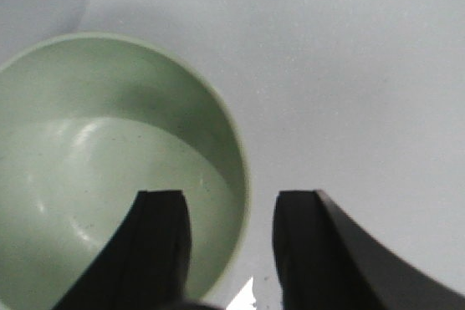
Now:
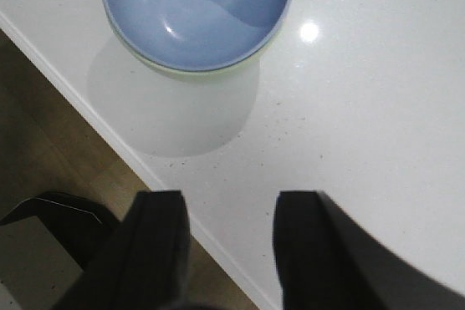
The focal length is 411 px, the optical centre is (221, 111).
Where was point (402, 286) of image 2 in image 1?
on the gripper
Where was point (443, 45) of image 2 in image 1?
out of view
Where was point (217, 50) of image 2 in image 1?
hidden
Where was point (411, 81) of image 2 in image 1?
out of view
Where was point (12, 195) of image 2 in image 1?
hidden
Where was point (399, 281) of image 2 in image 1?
on the gripper
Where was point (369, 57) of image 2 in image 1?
[409, 172]
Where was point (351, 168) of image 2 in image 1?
out of view
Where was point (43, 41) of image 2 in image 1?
out of view
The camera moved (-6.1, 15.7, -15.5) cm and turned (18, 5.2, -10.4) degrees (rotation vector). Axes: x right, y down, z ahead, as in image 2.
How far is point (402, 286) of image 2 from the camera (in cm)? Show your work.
Same point in image 1: it moves with the camera, so can't triangulate
Depth by eye ≈ 7.1 cm
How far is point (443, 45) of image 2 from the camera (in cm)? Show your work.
Same point in image 1: out of view, so can't triangulate
Depth by eye ≈ 35.7 cm
